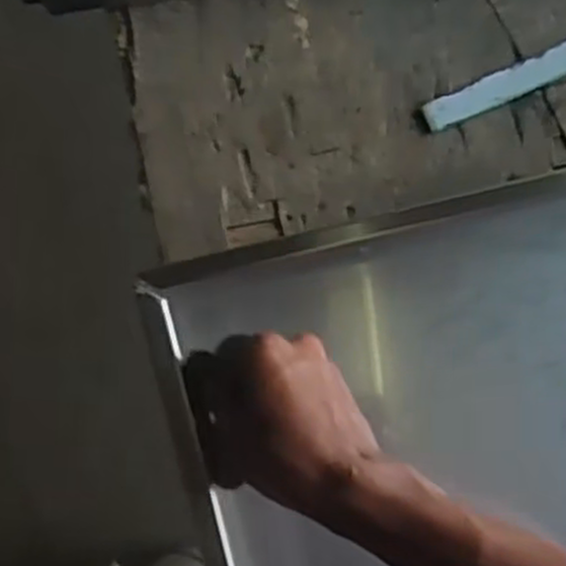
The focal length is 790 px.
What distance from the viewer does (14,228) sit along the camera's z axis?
4.741 feet

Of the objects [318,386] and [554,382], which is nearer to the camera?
[318,386]

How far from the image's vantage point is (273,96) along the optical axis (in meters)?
0.56

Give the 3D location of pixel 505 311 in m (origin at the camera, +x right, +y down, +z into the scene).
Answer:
(0.149, 0.020, 0.523)

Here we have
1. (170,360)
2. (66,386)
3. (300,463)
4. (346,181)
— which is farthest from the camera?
(66,386)

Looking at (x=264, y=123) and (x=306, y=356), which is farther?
(x=264, y=123)

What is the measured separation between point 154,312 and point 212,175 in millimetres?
107

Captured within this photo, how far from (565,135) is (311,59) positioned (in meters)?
0.18

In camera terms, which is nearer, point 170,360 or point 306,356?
point 306,356

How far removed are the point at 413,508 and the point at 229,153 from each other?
0.951ft

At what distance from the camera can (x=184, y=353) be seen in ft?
1.61

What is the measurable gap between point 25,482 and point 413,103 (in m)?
1.10

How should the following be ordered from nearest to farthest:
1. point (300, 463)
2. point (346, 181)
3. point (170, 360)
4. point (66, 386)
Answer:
1. point (300, 463)
2. point (170, 360)
3. point (346, 181)
4. point (66, 386)

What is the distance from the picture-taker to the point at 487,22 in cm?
55.8

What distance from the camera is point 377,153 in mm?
547

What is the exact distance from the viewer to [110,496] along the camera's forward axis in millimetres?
1399

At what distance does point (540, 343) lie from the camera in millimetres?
511

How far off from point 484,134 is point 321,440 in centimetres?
26.8

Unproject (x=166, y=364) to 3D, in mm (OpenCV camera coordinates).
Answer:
(-71, 52, 490)

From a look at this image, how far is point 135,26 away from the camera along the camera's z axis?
0.56m

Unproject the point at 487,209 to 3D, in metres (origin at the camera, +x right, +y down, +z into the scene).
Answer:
(0.135, -0.047, 0.525)

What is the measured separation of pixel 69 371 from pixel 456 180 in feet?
3.41

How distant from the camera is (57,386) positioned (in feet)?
4.64
